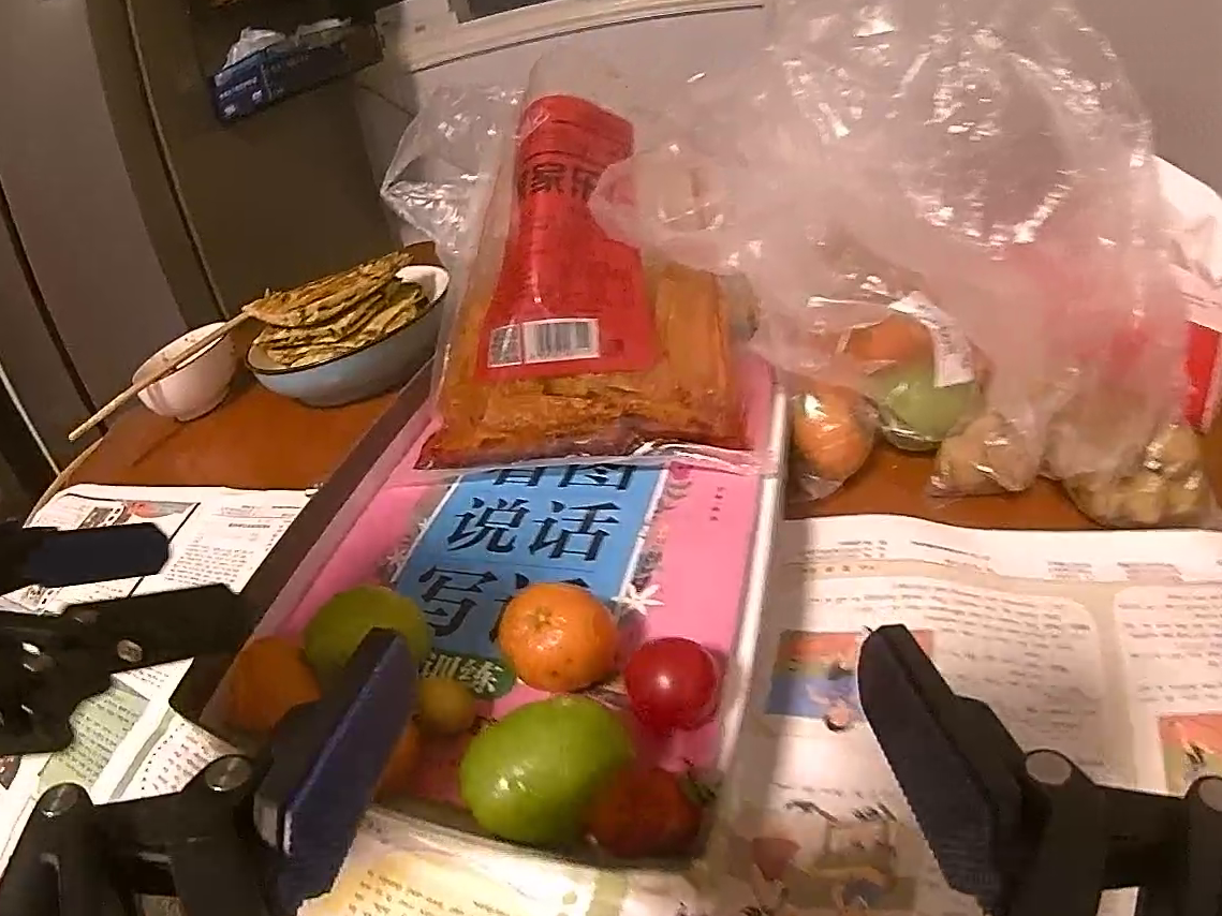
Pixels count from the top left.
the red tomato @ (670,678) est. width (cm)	3.1
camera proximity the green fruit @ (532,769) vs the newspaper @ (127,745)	green fruit
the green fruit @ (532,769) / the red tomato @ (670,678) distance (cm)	5.6
